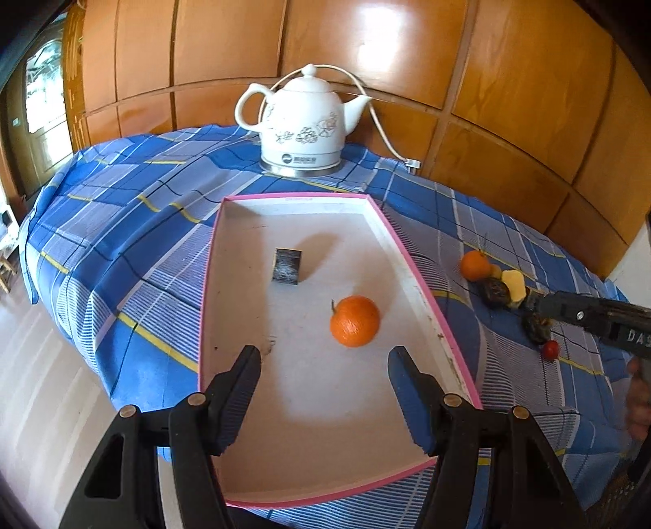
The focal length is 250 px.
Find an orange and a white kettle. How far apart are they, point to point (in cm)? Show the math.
Orange: pixel (355, 320), depth ≈ 17.2 cm
White kettle: pixel (303, 122), depth ≈ 32.3 cm
Gap across the image ≈ 27.6 cm
Depth gap = 32.3 − 17.2 = 15.1 cm
Distance = √(gap across the image² + depth gap²) = √(27.6² + 15.1²) = 31.5 cm
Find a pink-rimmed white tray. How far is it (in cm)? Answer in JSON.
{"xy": [419, 283], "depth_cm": 21.9}
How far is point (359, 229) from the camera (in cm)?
29.9
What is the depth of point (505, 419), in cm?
6.0
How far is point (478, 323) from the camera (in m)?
0.214
